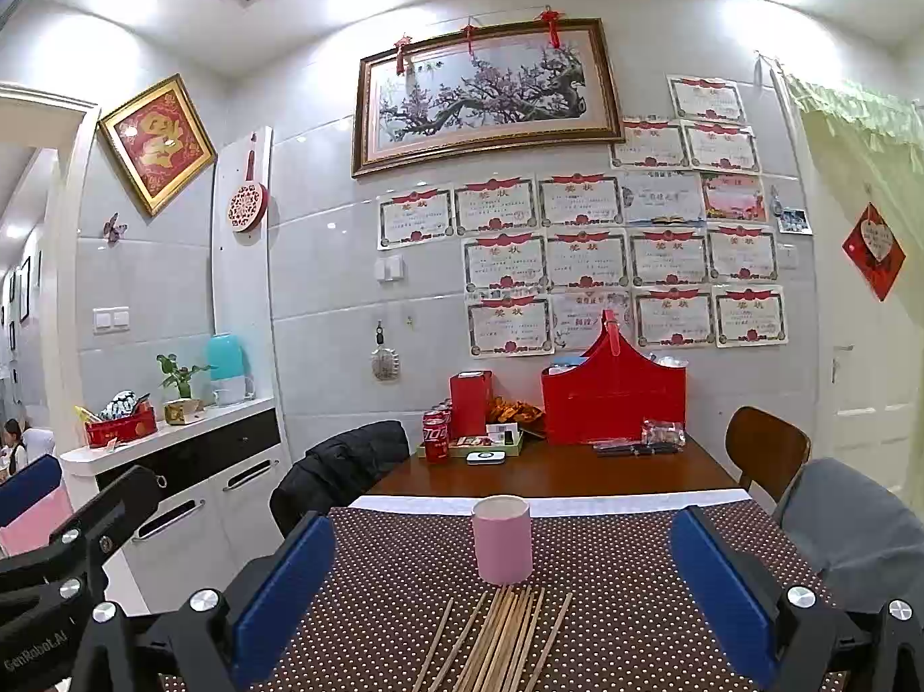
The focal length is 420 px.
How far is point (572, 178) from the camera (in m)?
1.22
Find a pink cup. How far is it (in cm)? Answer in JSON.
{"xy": [502, 540], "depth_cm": 52.8}
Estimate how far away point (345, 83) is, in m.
1.26
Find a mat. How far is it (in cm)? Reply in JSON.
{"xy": [635, 686], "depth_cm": 32.7}
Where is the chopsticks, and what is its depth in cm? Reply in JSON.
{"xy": [494, 659], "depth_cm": 39.3}
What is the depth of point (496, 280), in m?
1.32
